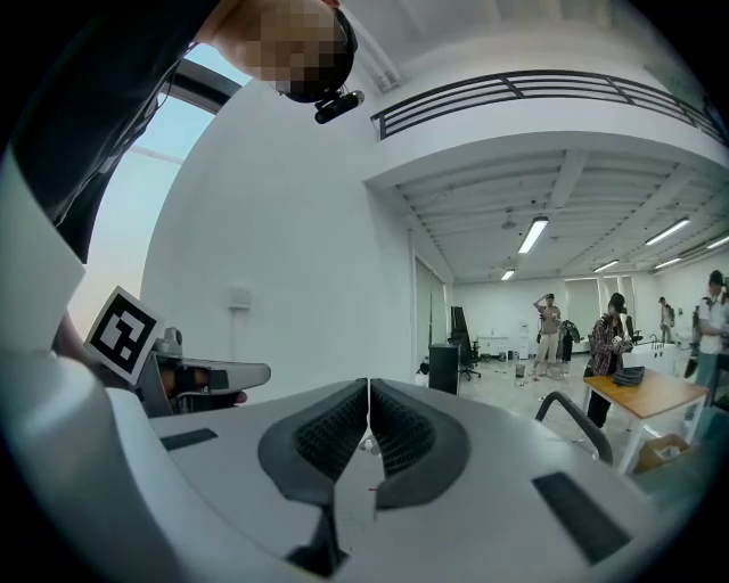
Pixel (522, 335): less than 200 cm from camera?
nope
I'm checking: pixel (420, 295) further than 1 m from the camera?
yep
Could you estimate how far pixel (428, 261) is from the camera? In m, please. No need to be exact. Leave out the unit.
3.40
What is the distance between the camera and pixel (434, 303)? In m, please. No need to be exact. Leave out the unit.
4.11
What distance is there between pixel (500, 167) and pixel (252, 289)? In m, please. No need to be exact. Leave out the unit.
2.28
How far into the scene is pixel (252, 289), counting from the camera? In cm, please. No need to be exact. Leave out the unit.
64
